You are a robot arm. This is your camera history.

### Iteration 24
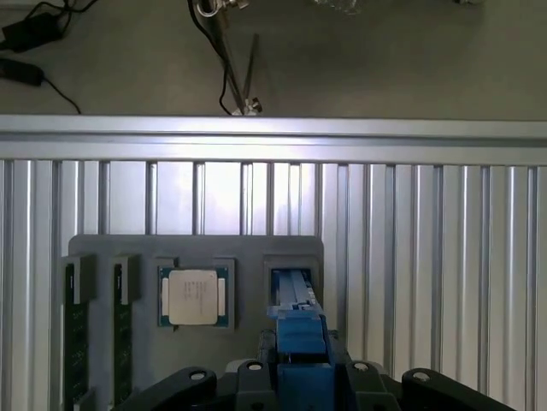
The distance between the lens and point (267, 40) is 1.136 m.
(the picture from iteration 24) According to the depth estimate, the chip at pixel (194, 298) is 0.255 m from the camera.

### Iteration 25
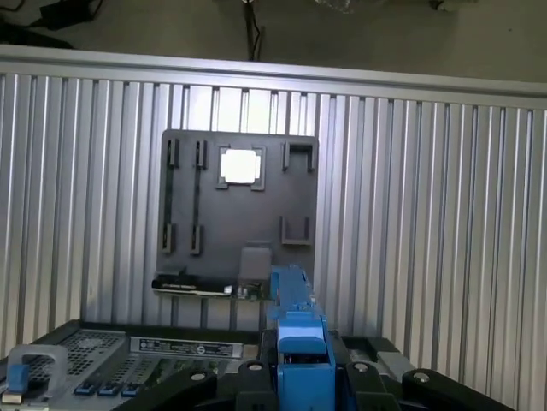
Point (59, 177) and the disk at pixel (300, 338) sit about 0.445 m from each other.
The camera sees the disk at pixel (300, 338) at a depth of 0.122 m.

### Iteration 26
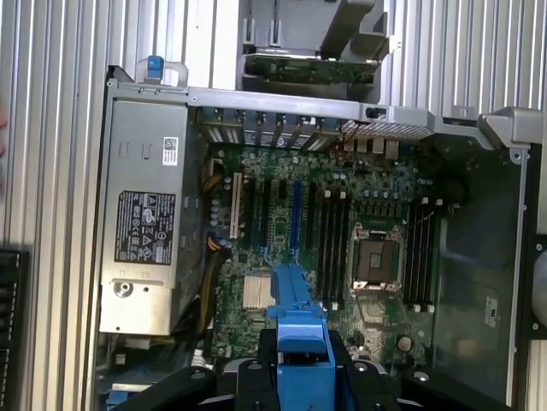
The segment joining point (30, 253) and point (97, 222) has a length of 0.246 m.
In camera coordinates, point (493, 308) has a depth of 0.364 m.
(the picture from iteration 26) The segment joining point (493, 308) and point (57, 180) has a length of 0.568 m.

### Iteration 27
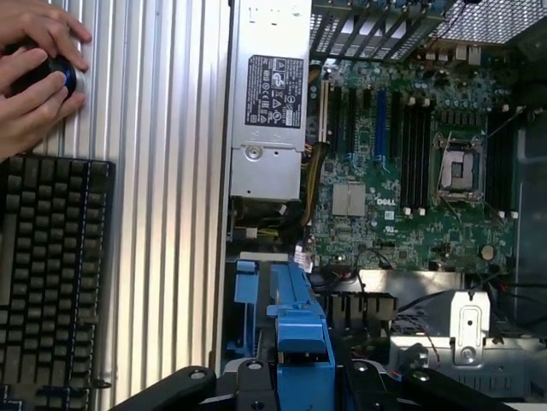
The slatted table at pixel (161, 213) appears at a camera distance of 0.465 m.
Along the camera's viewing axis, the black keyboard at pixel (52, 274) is 0.422 m out.
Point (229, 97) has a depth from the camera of 0.301 m.
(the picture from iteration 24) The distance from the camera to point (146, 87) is 1.127 m.
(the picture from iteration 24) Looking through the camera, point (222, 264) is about 0.261 m away.
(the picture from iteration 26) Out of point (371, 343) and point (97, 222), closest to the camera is point (97, 222).
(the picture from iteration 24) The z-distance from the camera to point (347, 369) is 0.108 m.
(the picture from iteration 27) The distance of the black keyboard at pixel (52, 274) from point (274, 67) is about 0.370 m.
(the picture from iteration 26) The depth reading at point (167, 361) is 0.375 m.
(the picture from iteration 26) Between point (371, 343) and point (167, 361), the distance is 0.274 m.
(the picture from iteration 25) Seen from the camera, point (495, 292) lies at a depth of 0.462 m.
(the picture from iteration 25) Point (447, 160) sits 0.462 m from the camera.
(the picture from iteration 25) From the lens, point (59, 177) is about 0.444 m away.
